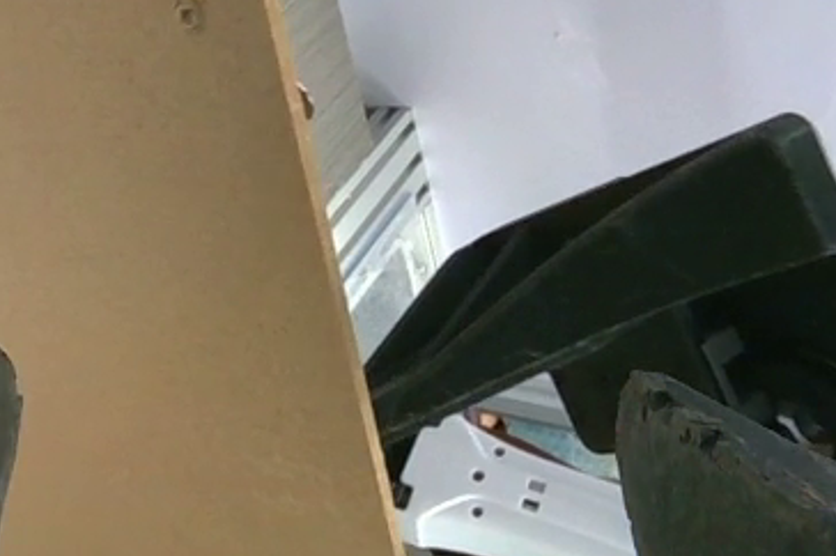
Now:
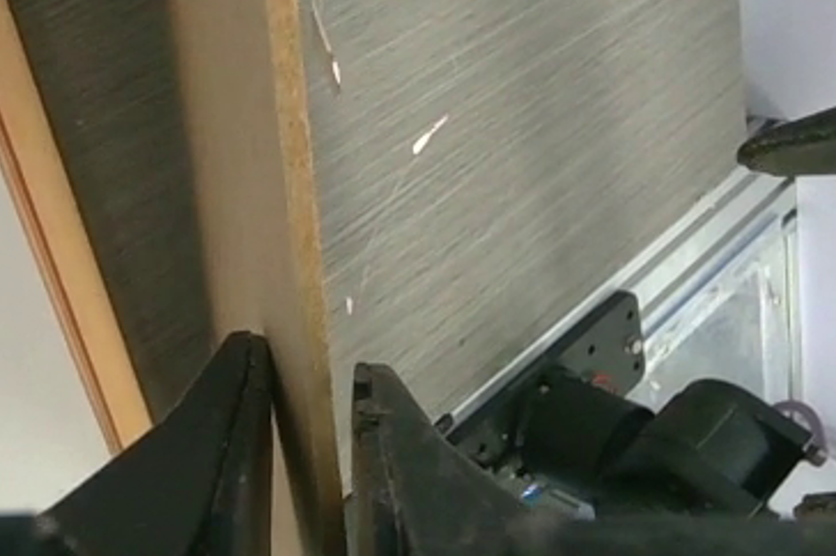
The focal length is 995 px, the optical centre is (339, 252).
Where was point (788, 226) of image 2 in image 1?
[422, 200]
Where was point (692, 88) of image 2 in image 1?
[309, 96]
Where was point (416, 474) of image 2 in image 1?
on the gripper
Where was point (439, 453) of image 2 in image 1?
on the gripper
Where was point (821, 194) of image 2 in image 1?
[443, 168]
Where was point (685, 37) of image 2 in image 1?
[293, 51]
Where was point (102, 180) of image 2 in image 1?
out of view
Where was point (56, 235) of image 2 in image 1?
out of view
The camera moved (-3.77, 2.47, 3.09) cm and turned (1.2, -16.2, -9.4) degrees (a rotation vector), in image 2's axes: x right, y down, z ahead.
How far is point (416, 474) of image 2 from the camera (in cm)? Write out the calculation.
Match in image 1: it moves with the camera, so can't triangulate
Depth by eye ~ 9.5 cm
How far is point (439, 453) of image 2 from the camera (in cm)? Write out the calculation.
Match in image 1: it moves with the camera, so can't triangulate
Depth by eye ~ 10.1 cm
